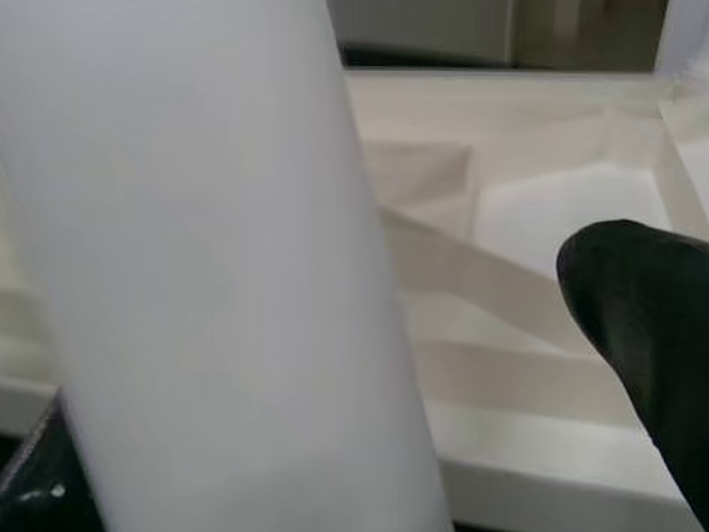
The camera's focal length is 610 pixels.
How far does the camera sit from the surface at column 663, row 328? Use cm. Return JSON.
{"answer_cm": 7.5}

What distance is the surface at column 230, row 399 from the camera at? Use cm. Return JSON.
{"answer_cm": 5.6}

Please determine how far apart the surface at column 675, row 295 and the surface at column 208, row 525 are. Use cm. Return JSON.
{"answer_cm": 6.0}

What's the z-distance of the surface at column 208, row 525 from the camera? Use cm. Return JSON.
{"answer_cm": 6.1}

